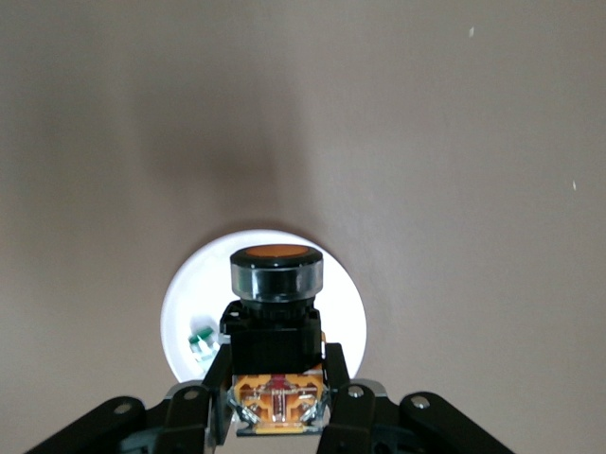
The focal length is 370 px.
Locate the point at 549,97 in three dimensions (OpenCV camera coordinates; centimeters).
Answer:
(21.7, -11.6, 32.1)

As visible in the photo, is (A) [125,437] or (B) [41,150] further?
(B) [41,150]

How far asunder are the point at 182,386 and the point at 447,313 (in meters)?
0.286

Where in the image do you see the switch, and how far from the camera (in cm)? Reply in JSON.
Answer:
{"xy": [276, 284], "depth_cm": 12.7}

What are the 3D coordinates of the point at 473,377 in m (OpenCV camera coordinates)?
(0.164, 0.145, 0.353)

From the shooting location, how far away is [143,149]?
0.327m

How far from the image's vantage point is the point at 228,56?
31.7 centimetres

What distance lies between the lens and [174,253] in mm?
338

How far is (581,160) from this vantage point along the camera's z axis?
1.076 feet

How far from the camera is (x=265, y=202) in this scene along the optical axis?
33.3 cm

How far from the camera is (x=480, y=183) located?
331 mm

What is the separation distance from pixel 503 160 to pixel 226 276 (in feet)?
0.892

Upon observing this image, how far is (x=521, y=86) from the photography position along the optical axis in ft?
1.051

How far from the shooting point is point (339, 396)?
0.114 metres

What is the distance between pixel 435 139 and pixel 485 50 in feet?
0.285

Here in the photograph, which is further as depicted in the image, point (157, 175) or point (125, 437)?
point (157, 175)

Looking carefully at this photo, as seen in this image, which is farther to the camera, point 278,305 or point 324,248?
point 324,248

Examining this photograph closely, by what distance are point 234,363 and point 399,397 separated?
0.917ft
